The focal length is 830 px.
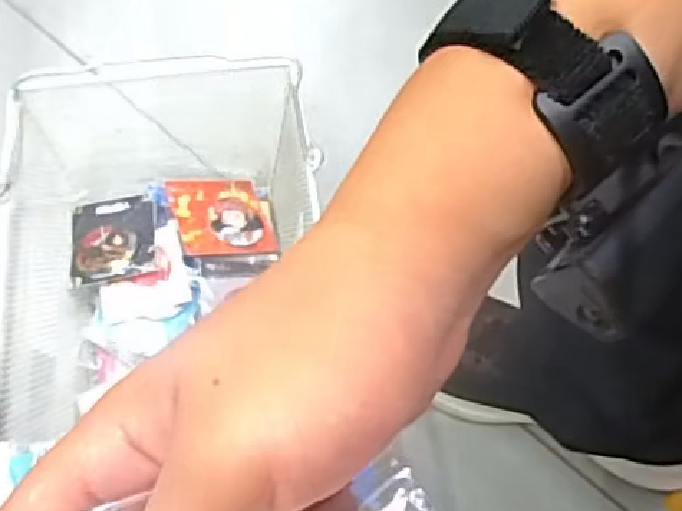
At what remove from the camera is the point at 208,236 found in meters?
0.770

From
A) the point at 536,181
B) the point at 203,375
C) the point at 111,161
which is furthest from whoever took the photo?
the point at 111,161

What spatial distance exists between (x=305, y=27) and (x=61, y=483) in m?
0.807

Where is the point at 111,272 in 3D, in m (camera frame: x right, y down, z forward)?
(-0.202, 0.015, 0.736)

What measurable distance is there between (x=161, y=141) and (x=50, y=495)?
2.285ft

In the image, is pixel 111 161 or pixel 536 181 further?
pixel 111 161

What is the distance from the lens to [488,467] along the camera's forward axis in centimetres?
69.7

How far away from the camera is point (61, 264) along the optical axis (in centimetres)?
81.8

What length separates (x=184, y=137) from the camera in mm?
886

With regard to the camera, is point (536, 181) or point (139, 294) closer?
point (536, 181)

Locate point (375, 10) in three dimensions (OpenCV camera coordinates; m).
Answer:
(0.041, -0.289, 0.983)

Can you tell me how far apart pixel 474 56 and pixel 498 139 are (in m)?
0.026

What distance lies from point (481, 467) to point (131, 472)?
521mm

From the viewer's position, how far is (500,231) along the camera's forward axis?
0.744ft

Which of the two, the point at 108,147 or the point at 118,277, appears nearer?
the point at 118,277

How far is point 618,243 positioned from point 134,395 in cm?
14.8

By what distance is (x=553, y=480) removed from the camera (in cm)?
69.7

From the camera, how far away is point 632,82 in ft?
0.757

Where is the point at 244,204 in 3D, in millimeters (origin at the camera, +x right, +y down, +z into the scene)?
(-93, -49, 805)

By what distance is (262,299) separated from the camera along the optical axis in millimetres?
214

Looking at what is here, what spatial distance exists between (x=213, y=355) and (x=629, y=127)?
129 millimetres

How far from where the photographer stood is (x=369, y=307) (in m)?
0.204

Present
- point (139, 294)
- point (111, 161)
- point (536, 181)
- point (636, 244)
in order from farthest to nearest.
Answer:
point (111, 161) → point (139, 294) → point (636, 244) → point (536, 181)
